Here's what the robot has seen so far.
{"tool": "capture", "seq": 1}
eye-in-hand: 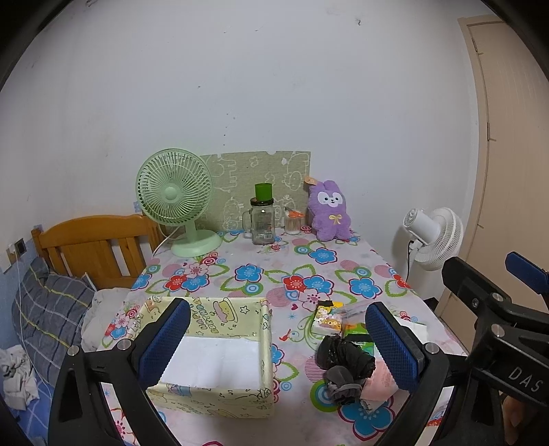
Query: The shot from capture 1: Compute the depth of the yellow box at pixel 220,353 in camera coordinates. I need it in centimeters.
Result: 29.7
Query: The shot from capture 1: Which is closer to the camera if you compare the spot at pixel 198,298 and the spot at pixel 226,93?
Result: spot at pixel 198,298
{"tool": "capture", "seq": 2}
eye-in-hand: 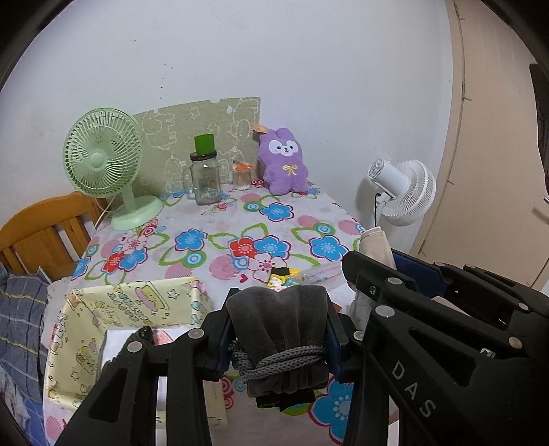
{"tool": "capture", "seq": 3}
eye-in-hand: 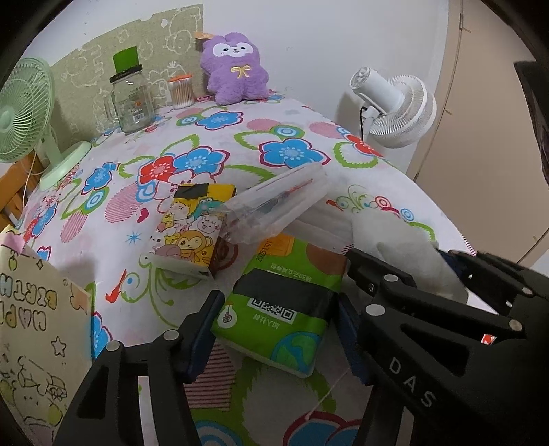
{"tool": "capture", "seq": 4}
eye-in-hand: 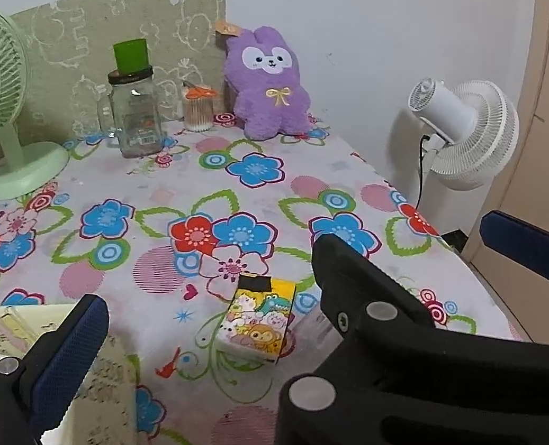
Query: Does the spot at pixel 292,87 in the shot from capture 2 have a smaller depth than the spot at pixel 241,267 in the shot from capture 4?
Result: no
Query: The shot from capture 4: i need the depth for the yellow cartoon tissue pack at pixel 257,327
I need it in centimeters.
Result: 24.6
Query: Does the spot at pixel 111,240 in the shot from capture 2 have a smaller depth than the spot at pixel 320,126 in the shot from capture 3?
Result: no
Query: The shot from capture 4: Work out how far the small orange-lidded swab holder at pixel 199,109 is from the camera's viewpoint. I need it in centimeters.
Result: 54.0
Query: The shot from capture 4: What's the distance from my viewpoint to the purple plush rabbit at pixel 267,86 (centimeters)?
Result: 50.9
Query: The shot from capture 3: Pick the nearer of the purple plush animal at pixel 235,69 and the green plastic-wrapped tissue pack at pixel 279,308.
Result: green plastic-wrapped tissue pack
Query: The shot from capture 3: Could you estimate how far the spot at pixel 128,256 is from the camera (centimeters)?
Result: 14.7
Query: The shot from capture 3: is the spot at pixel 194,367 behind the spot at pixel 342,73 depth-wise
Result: no
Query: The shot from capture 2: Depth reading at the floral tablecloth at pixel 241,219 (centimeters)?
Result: 48.9
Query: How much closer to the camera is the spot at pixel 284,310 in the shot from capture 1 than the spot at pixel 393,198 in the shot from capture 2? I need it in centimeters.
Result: 32.1
